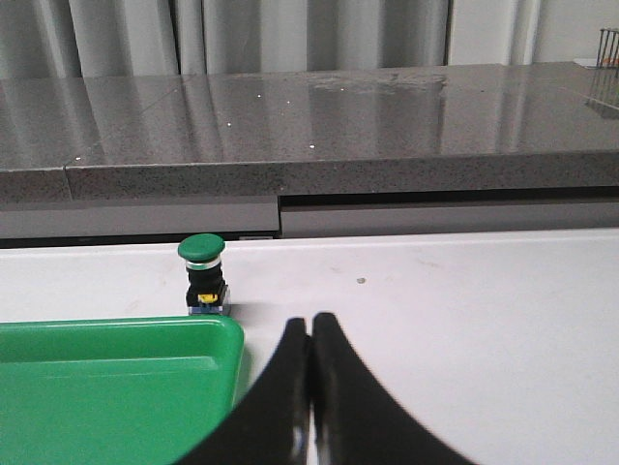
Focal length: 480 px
**Question:** Less than 9 inches between the lens and the point at (88, 304)? Answer yes or no.
**Answer:** no

**Question:** Looking at this photo, is the point at (521, 308) farther from the camera than the point at (138, 263)? Answer yes or no.
**Answer:** no

**Question:** Let me know the depth of the point at (280, 429).
**Answer:** 2.7 inches

**Question:** Guess how far the point at (322, 363) is from the lens.
**Answer:** 3.5 inches

**Question:** Compute the depth of the point at (251, 419) in camera coordinates.
**Answer:** 2.8 inches

